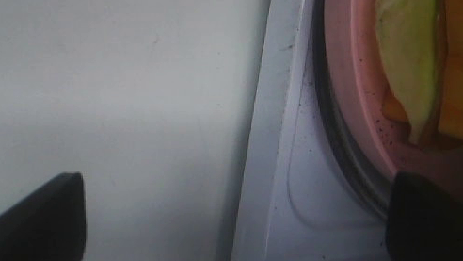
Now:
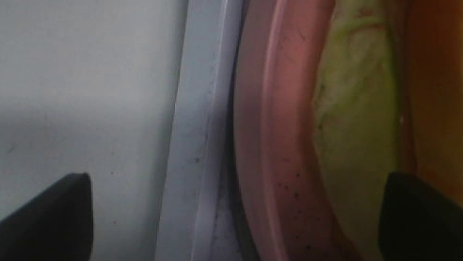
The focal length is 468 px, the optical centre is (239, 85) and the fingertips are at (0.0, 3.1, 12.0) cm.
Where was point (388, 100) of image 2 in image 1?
[429, 3]
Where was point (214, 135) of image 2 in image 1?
[302, 29]
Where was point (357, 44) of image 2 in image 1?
out of view
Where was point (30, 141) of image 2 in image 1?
[168, 36]
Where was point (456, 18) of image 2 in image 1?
out of view
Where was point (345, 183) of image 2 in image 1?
[397, 62]
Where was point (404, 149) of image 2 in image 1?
[440, 38]
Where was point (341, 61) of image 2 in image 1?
out of view
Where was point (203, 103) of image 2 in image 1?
[295, 7]
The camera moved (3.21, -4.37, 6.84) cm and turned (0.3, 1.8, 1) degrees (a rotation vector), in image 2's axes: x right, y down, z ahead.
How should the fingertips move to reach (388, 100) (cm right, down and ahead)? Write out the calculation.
Same point in image 1: (429, 3)
Lens distortion: small
Corrected for the turn = (429, 3) rotated by (-0.3, -1.8, -1) degrees = (411, 3)
Shift in y = 3 - 100 = -97 px
Pixels from centre = 3 - 85 = -82 px
Depth = (focal length × move down - pixels from centre × move ahead) / shift = (468 × (-4.37) - (-82) × 6.84) / (-97) = (-2045.16 - (-560.88)) / (-97) = -1484.28 / (-97) = 15.3 cm
Right of the camera = (x - centre x) × depth / focal length = (388 - 239) × 15.3 / 468 = 4.9 cm
Down from the camera = (y - centre y) × depth / focal length = (100 - 85) × 15.3 / 468 = 0.5 cm
Offset = (right, down, depth) - fingertips = (4.9, 0.5, 15.3) - (0.0, 3.1, 12.0) = (4.9, -2.6, 3.3) cm
If I closed now, would that point be between the fingertips? no
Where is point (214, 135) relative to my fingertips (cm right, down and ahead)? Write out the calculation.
Same point in image 1: (302, 29)
Lens distortion: small
Corrected for the turn = (302, 29) rotated by (-0.3, -1.8, -1) degrees = (286, 31)
Shift in y = 31 - 135 = -104 px
Pixels from centre = 31 - 85 = -54 px
Depth = (focal length × move down - pixels from centre × move ahead) / shift = (468 × (-4.37) - (-54) × 6.84) / (-104) = (-2045.16 - (-369.36)) / (-104) = -1675.8 / (-104) = 16.1 cm
Right of the camera = (x - centre x) × depth / focal length = (214 - 239) × 16.1 / 468 = -0.9 cm
Down from the camera = (y - centre y) × depth / focal length = (135 - 85) × 16.1 / 468 = 1.7 cm
Offset = (right, down, depth) - fingertips = (-0.9, 1.7, 16.1) - (0.0, 3.1, 12.0) = (-0.9, -1.4, 4.1) cm
If I closed now, would that point be between the fingertips? no
